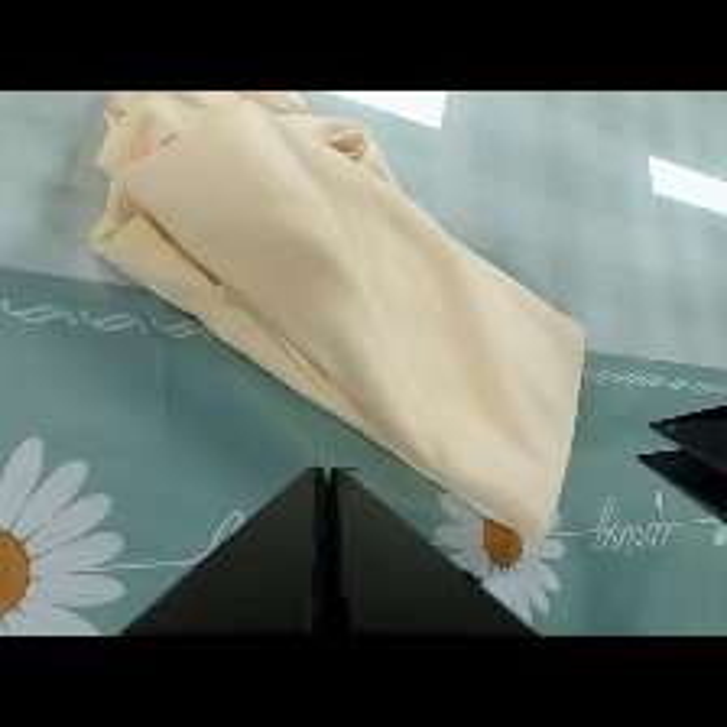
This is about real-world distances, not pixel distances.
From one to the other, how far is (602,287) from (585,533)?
0.661 ft

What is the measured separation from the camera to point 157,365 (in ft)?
1.26

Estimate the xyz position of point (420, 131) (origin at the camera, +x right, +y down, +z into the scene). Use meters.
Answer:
(0.056, -0.168, 0.534)

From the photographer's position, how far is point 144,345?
15.05 inches

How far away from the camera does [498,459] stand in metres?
0.49

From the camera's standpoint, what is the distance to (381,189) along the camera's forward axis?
451 millimetres

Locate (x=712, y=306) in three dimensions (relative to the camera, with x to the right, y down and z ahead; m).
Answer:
(0.349, -0.065, 0.729)

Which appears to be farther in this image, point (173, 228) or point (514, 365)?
point (514, 365)

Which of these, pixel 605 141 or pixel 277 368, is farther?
pixel 605 141

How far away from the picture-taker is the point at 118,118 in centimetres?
39.8

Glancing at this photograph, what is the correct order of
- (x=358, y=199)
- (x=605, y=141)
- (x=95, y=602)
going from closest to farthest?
(x=95, y=602) < (x=358, y=199) < (x=605, y=141)

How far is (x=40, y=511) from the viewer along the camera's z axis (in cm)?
33.7

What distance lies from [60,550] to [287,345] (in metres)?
0.16

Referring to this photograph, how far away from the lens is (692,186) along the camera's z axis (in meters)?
0.75

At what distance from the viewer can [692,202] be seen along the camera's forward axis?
0.74m

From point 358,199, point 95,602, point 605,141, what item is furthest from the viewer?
point 605,141

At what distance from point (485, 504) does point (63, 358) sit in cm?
27.1

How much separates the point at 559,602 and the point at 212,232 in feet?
1.11

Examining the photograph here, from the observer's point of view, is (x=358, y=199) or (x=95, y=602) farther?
(x=358, y=199)

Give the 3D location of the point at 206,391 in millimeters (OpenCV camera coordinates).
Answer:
(-68, 7, 397)

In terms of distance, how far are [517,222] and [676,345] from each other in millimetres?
209

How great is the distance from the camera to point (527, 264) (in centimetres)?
57.8

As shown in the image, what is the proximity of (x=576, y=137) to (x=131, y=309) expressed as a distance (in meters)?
0.43
